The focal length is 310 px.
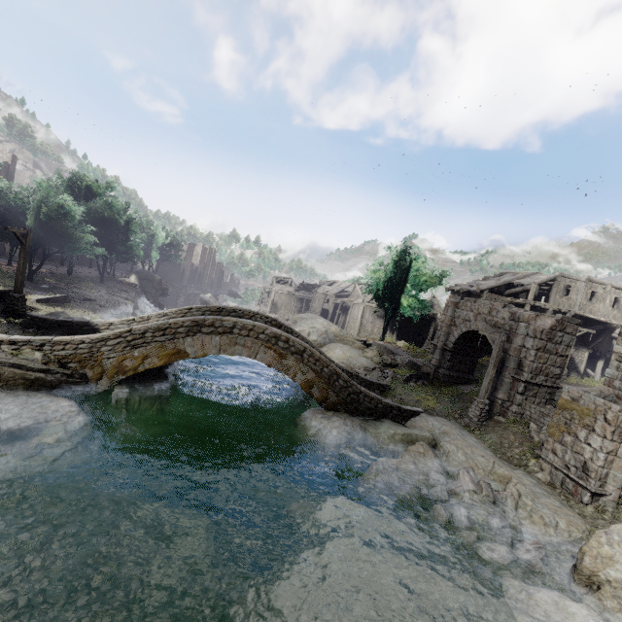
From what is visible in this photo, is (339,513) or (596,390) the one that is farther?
(596,390)

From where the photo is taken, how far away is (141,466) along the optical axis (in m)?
10.5

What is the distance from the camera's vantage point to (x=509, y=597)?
7.76 m

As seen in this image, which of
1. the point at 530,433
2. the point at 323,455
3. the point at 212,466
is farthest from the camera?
the point at 530,433

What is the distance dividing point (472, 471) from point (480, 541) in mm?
3769

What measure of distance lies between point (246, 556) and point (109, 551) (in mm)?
3302

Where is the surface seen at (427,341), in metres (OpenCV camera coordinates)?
(14.38, 3.79, 38.50)

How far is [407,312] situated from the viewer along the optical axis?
39.3 m

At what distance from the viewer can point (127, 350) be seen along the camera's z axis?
42.5 feet

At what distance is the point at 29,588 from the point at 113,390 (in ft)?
27.2

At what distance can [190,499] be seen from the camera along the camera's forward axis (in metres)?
9.64

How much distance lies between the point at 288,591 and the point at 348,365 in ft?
59.7

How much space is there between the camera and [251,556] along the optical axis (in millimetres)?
8188

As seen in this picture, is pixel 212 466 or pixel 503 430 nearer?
pixel 212 466

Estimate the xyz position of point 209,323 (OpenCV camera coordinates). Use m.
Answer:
(-4.43, 0.53, 13.57)

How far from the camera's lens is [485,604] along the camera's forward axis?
25.0ft

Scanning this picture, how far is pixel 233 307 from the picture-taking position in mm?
17344

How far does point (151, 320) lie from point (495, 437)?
18.3 m

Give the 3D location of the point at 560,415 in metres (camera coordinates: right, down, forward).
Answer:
(10.03, 4.20, 12.51)

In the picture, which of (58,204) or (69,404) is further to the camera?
(58,204)

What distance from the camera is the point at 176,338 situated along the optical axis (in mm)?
13344

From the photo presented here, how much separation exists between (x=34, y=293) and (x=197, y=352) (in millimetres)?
18639

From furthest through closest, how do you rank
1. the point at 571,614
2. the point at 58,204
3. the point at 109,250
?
1. the point at 109,250
2. the point at 58,204
3. the point at 571,614
